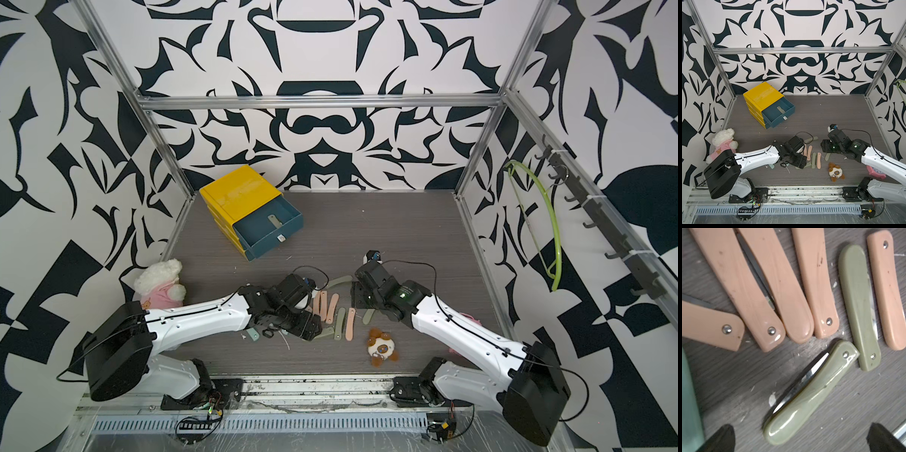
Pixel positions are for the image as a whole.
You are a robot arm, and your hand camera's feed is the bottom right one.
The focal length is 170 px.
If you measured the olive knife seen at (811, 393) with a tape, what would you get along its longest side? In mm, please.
97 mm.
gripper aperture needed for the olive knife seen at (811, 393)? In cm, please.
2.8 cm.
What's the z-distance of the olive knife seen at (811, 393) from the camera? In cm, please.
13.4 cm.
